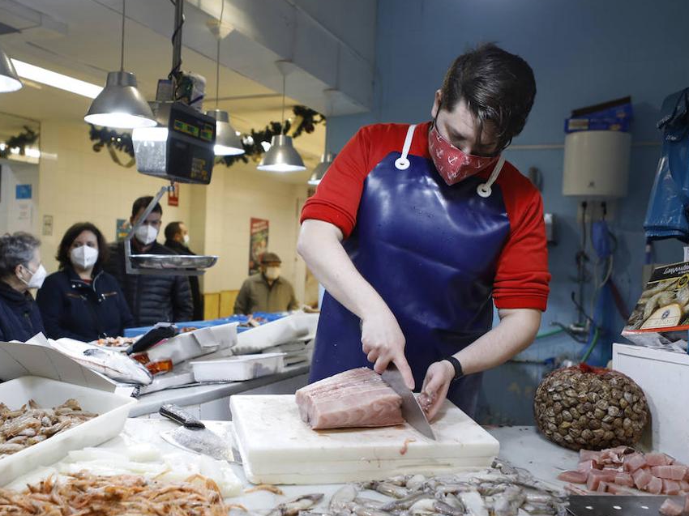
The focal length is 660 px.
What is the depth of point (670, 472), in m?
1.88
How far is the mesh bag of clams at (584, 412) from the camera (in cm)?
218.9
